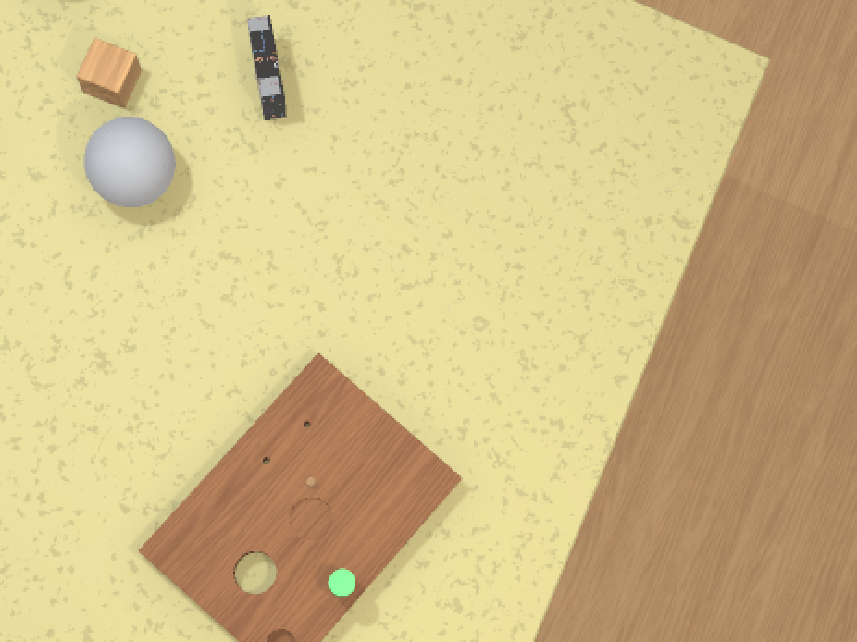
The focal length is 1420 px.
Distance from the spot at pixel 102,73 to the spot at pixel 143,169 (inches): 4.1
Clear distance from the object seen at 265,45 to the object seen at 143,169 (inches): 3.2
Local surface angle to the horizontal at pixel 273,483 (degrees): 0
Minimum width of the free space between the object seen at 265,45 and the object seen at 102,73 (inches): 3.7
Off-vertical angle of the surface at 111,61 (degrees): 90
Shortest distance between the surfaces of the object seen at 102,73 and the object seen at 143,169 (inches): 0.9
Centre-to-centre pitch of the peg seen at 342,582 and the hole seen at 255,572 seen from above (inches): 2.7
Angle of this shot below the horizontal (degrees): 77
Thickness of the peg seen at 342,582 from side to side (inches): 0.8
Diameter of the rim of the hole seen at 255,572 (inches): 1.3
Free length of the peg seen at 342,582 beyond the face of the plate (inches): 1.2
